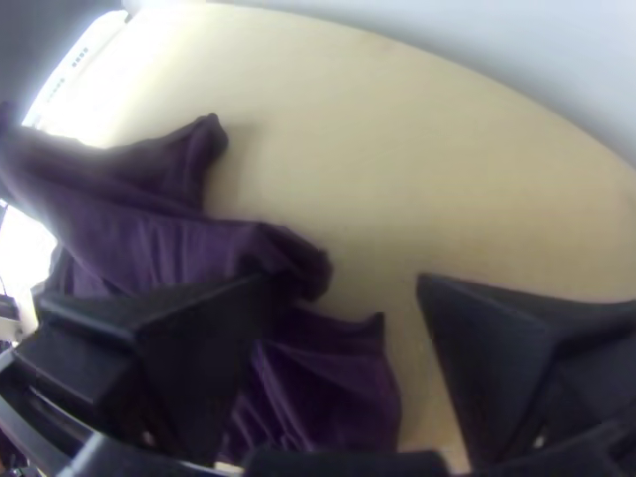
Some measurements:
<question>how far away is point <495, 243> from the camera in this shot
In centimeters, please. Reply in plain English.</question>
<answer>Point <495, 243> has a depth from the camera of 19.7 cm.</answer>
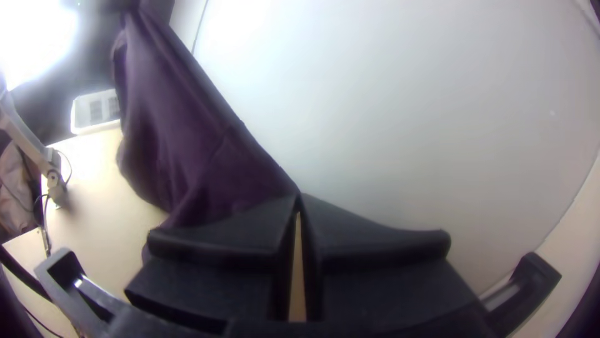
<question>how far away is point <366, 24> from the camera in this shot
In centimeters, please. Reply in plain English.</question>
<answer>Point <366, 24> has a depth from the camera of 28.0 cm.</answer>
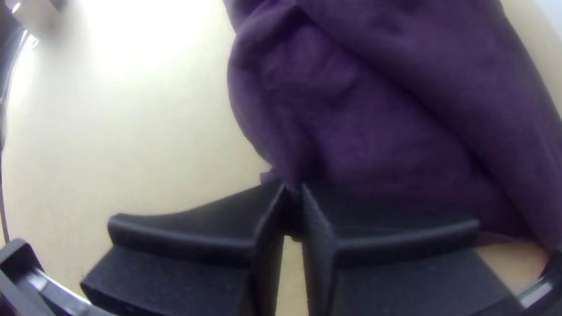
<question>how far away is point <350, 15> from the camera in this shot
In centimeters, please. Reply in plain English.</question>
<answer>Point <350, 15> has a depth from the camera of 10.9 cm.</answer>
